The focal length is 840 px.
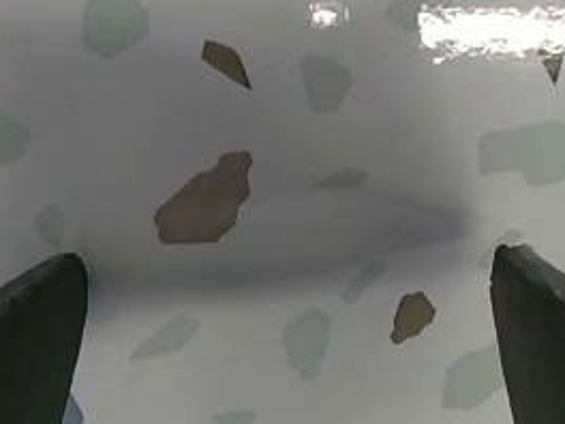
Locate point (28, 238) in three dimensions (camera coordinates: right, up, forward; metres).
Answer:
(-0.045, -0.004, 0.151)

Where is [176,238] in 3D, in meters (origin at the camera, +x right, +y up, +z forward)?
(-0.019, -0.004, 0.155)

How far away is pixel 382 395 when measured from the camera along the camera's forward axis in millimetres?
179

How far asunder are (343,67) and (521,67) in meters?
0.032

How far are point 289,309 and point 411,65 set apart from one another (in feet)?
0.177

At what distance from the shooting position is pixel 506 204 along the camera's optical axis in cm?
15.8

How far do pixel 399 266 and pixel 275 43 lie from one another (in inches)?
2.04

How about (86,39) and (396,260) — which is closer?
(86,39)

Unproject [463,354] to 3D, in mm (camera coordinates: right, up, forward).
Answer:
(38, -29, 176)

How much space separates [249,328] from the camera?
0.166 m

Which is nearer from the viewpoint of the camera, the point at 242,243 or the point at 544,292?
the point at 544,292

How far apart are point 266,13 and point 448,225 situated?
0.055 meters

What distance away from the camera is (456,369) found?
178mm

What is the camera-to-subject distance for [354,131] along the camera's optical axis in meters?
0.147

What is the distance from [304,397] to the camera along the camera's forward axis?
6.96 inches

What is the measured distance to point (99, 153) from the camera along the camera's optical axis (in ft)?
0.474

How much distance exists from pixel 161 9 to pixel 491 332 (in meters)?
0.094

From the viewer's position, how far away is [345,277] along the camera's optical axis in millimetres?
163

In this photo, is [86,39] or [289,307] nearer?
[86,39]

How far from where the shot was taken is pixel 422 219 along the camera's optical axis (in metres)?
0.158
